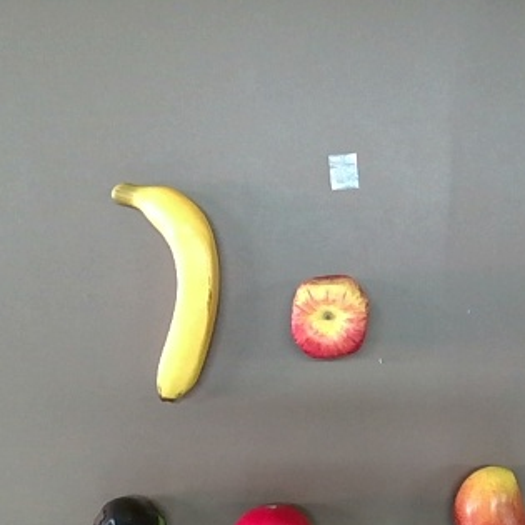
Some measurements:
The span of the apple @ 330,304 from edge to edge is 0.060m.
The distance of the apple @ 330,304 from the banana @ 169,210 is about 0.158m.
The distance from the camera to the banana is 0.538m.
